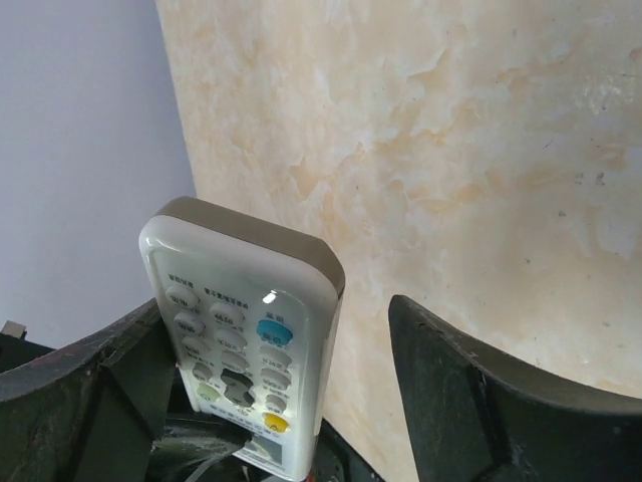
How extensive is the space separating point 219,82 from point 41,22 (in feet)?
0.97

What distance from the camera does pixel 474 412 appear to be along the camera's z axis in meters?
0.08

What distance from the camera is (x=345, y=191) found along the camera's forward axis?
288 mm

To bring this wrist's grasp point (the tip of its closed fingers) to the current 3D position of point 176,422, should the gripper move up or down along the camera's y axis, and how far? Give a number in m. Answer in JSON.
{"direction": "down", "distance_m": 0.043}

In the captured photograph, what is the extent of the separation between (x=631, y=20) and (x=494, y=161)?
0.07 metres

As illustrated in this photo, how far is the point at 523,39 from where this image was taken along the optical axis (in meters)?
0.16

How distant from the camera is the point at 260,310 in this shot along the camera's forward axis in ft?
0.33

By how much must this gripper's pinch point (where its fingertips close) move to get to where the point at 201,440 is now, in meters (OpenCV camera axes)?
(-0.030, 0.050, 0.003)

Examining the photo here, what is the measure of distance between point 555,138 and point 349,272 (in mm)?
174

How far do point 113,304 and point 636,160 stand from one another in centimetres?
66.4

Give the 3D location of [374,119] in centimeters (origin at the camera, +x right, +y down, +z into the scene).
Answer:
(2.9, -6.7, 24.4)

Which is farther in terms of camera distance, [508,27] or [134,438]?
[508,27]

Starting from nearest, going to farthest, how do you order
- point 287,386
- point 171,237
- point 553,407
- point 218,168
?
1. point 553,407
2. point 171,237
3. point 287,386
4. point 218,168

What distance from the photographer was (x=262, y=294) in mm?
96

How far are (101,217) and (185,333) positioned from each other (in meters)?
0.57

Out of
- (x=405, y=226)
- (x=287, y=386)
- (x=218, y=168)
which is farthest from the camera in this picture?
(x=218, y=168)

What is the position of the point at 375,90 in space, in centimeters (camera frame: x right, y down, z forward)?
(2.9, -8.1, 23.6)

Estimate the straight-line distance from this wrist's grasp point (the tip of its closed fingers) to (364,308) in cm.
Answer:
16.8

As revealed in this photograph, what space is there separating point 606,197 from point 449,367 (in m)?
0.10

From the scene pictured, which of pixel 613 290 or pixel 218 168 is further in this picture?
pixel 218 168

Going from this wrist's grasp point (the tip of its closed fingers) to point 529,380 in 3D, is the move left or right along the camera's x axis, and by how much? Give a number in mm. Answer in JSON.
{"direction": "right", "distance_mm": 51}

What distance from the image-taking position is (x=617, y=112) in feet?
0.47

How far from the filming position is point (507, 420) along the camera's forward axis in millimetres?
69

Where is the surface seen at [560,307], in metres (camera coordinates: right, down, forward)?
(0.096, 0.027, 0.179)

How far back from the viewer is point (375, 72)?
9.16 inches

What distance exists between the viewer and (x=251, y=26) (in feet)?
1.11

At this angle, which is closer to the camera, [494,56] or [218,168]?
[494,56]
